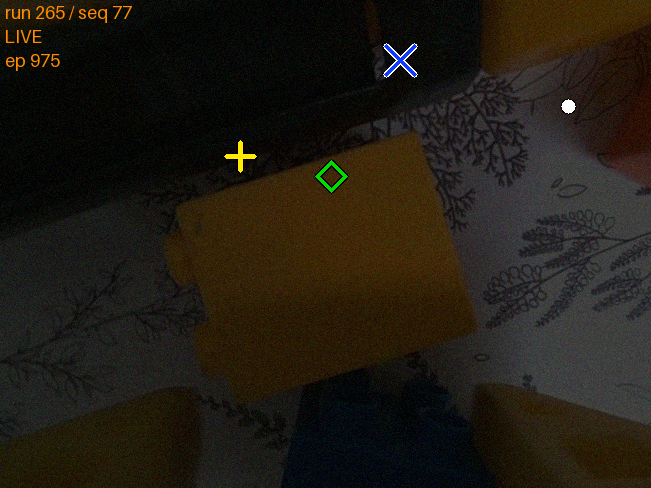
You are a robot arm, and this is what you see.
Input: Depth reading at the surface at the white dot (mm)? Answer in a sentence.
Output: It's about 106 millimeters away.
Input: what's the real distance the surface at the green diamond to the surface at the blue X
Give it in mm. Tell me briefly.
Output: Best guess: 19 millimeters.
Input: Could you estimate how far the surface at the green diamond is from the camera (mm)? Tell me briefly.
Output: 76 millimeters, roughly.
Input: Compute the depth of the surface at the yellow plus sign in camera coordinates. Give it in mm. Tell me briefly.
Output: Estimated at 79 millimeters.
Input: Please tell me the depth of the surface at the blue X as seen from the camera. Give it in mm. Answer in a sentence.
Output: That's 70 millimeters.
